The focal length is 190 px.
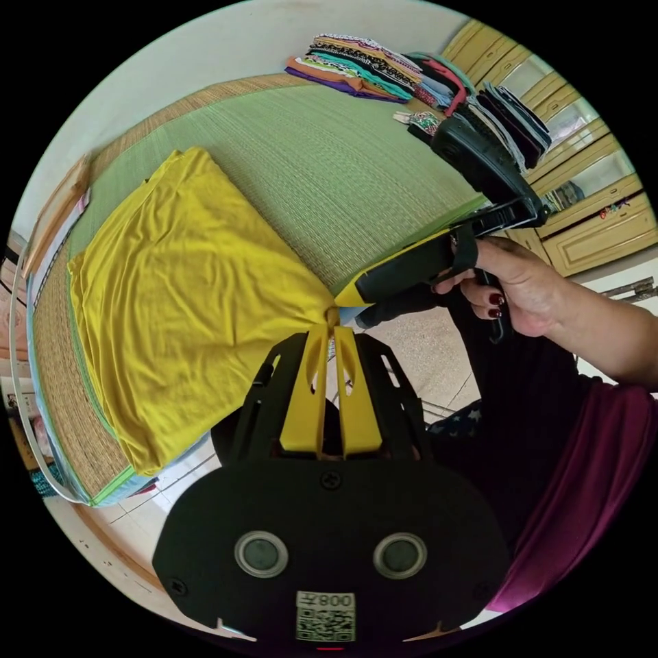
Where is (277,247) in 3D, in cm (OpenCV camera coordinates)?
(-7.6, -12.7, 25.4)

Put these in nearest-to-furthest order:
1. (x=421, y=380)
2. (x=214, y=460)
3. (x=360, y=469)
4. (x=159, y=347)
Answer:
(x=360, y=469) → (x=159, y=347) → (x=214, y=460) → (x=421, y=380)

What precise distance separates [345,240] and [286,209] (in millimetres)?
123

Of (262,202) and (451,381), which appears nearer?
(262,202)

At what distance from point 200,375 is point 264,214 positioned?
0.923 ft

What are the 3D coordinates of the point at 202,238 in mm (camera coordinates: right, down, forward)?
(-204, -155, 244)

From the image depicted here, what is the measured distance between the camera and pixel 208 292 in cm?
24.2

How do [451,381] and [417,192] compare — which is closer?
[417,192]

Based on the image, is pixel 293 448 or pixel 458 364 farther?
pixel 458 364

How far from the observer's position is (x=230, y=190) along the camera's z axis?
259 mm

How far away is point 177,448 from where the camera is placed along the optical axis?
8.95 inches

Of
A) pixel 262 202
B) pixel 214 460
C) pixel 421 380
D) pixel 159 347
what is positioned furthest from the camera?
pixel 421 380

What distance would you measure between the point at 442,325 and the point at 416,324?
214 mm

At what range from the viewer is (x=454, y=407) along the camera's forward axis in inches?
45.13

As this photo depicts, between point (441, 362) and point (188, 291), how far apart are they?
1.377 m

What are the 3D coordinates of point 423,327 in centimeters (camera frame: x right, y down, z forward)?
(62.0, -5.4, 120.0)

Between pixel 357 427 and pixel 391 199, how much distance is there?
466mm

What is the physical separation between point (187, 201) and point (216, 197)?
0.201ft

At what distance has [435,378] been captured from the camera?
3.865 ft

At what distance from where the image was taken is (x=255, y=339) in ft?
0.778

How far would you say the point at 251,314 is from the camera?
0.794 ft

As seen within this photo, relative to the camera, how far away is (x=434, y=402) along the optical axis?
116.5cm

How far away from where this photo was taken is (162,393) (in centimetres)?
21.7
